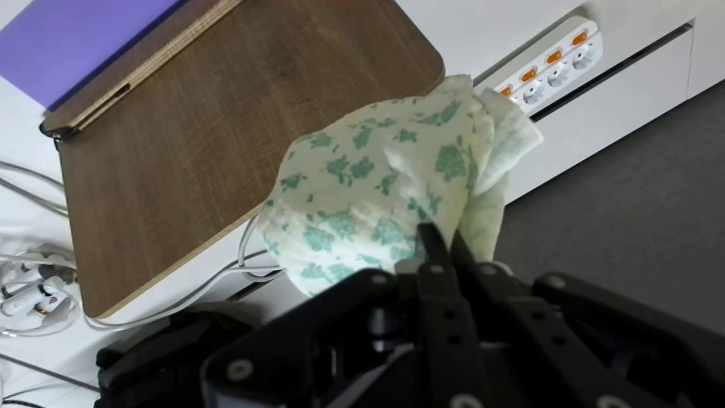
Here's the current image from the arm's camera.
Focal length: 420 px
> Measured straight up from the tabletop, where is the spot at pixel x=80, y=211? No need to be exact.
5 inches.
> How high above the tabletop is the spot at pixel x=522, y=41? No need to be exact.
0 inches.
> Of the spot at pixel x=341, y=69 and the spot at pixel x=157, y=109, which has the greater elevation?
The spot at pixel x=341, y=69.
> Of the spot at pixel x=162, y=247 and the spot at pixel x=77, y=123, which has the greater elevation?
The spot at pixel x=162, y=247.
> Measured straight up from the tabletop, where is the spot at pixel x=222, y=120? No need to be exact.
6 inches.
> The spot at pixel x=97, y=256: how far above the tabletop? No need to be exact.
7 inches.
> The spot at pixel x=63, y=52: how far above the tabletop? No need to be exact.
0 inches.
